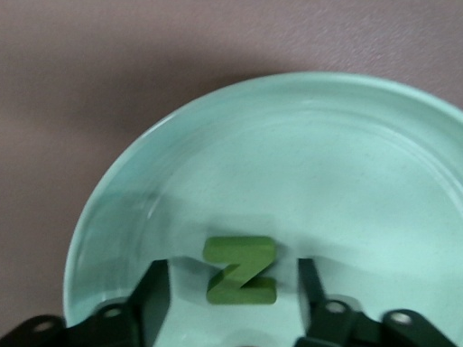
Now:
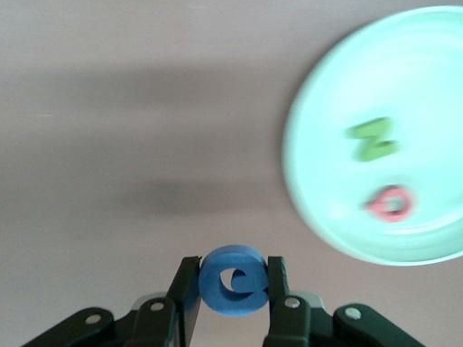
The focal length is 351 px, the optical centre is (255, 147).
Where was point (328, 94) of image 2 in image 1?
[180, 169]
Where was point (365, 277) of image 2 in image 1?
out of view
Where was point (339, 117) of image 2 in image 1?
[191, 212]
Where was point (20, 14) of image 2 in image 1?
out of view
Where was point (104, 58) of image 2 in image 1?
out of view
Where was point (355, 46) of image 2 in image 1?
[235, 103]
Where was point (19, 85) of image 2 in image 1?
out of view
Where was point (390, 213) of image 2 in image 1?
out of view
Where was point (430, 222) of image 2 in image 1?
out of view
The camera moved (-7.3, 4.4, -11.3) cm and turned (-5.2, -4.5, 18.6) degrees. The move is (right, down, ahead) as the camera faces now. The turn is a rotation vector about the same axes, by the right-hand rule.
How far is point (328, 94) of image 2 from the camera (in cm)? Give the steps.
Same point in image 1: (180, 169)
Lens distortion: small
Without the rotation = (180, 169) rotated by (5.2, 4.5, -18.6) degrees = (214, 156)
Disparity in x = 214 − 328 = -114 px
Pixels from centre = 214 − 255 = -41 px
Depth = (focal length × move right − pixels from centre × move ahead) ÷ disparity = (351 × (-7.3) − (-41) × (-11.3)) ÷ (-114) = (-2562.3 − 463.3) ÷ (-114) = -3025.6 ÷ (-114) = 26.5 cm
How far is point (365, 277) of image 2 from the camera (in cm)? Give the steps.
Same point in image 1: out of view, so can't triangulate
Depth ≈ 31.9 cm
